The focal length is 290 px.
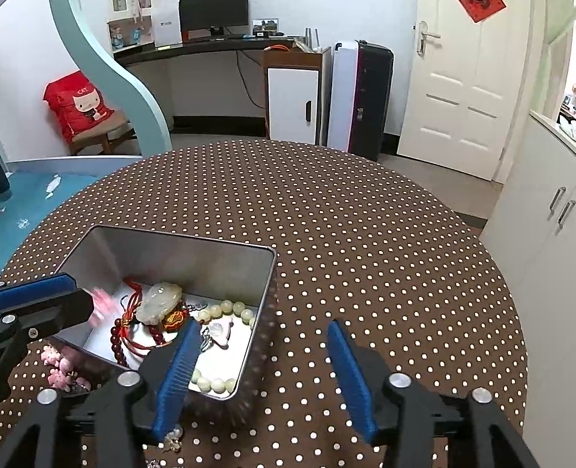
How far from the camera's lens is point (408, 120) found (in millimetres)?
1819

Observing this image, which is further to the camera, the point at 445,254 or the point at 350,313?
the point at 445,254

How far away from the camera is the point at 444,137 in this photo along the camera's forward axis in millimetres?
1811

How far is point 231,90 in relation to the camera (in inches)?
81.23

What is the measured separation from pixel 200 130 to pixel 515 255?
238.4 centimetres

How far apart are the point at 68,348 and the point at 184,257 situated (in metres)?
0.10

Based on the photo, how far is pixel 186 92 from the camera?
6.985 feet

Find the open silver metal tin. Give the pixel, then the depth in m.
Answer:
[187,245], 0.183 m

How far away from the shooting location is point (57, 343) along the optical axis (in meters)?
0.12

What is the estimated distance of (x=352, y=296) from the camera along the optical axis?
23.0 cm

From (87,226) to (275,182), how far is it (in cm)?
23.7

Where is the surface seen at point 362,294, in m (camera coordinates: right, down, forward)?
(0.061, 0.049, 0.232)

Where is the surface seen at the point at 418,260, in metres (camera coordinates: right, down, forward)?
(0.126, 0.024, 0.260)

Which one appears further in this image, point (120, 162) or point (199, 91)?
point (199, 91)

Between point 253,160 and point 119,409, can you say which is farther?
point 253,160

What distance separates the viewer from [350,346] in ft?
0.30

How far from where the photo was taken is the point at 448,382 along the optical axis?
0.17 m

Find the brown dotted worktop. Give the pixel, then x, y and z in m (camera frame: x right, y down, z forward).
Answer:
(358, 225), at (0.073, -0.009, 0.296)

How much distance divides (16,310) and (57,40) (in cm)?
203.6
